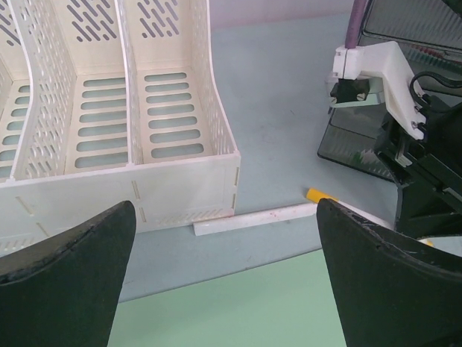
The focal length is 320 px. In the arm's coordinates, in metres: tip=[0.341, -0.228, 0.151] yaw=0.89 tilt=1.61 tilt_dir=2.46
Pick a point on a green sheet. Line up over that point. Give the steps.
Green sheet: at (266, 306)
Where the gripper would land: (214, 310)
Offset right in the picture ≈ 0.042 m
Offset up in the picture ≈ 0.004 m
Picture right, in the arm's axes = (cos(yaw), sin(yaw)) = (cos(0.89), sin(0.89)) = (0.629, 0.777)
Picture up, in the arm's axes = (-sin(yaw), cos(yaw)) = (-0.777, 0.629)
Move = offset right × picture right + offset up × picture up = 0.042 × (0.629, 0.777) + 0.004 × (-0.777, 0.629) = (0.023, 0.035) m
New position = tip + move = (0.341, -0.228) + (0.023, 0.035) = (0.364, -0.193) m
Length of the move = √(0.023² + 0.035²) = 0.042 m
Already lined up (within 0.02 m)? 0.042 ≥ 0.02, so no
